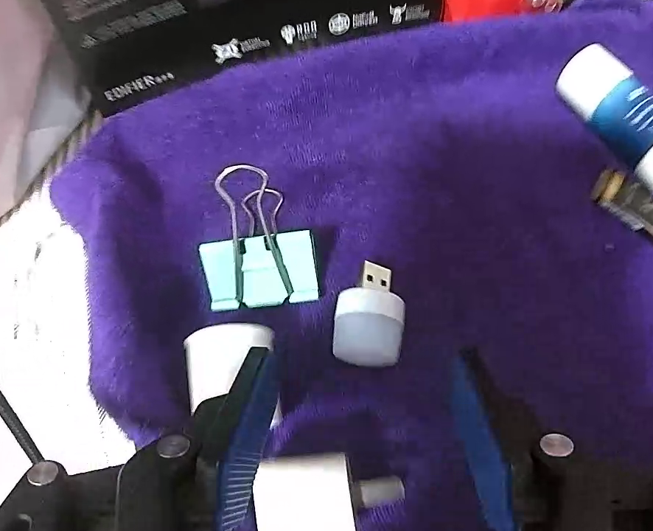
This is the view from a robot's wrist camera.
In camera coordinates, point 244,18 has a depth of 20.4cm.
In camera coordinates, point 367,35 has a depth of 23.5cm.
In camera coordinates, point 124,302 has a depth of 14.5cm.
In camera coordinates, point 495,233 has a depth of 17.8cm.
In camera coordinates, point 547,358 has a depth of 15.4cm.
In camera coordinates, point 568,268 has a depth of 16.8cm.
